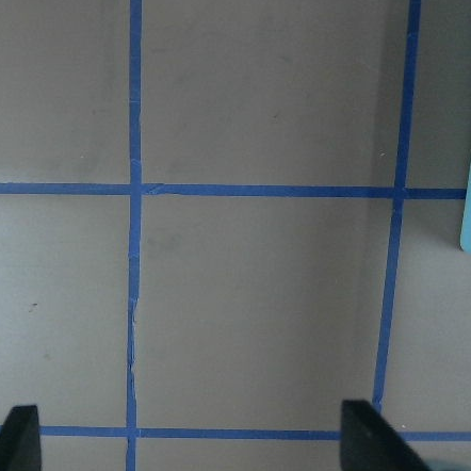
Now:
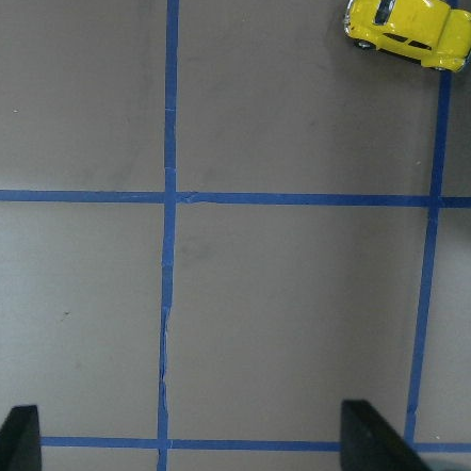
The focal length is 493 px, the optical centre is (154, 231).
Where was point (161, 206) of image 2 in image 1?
[127, 197]
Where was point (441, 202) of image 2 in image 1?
[406, 194]
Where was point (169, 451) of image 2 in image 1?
[138, 439]
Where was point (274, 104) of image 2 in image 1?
[238, 96]
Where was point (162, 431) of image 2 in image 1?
[131, 419]
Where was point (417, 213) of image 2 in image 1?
[381, 205]
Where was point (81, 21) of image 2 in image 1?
[44, 13]
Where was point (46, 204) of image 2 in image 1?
[12, 196]
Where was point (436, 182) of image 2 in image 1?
[400, 174]
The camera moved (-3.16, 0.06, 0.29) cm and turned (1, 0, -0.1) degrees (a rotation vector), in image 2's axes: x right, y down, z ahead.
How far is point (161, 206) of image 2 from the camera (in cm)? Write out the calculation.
In image 1: (127, 197)
Lens distortion: small
With the camera's turn undone = (127, 197) rotated by (-1, 0, 0.1) degrees = (127, 206)
Disparity in x = 127 - 161 = -34 px
Pixels from centre = 127 - 154 = -27 px
Depth = (focal length * move right - pixels from centre * move ahead) / disparity = (493 * (-3.16) - (-27) * 0.29) / (-34) = (-1557.88 - (-7.83)) / (-34) = -1550.05 / (-34) = 45.6 cm
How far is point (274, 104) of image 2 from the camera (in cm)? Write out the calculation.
In image 1: (238, 96)
Lens distortion: small
With the camera's turn undone = (238, 96) rotated by (-1, 0, 0.1) degrees = (238, 105)
Disparity in x = 238 - 274 = -36 px
Pixels from centre = 238 - 154 = 84 px
Depth = (focal length * move right - pixels from centre * move ahead) / disparity = (493 * (-3.16) - 84 * 0.29) / (-36) = (-1557.88 - 24.36) / (-36) = -1582.24 / (-36) = 44.0 cm
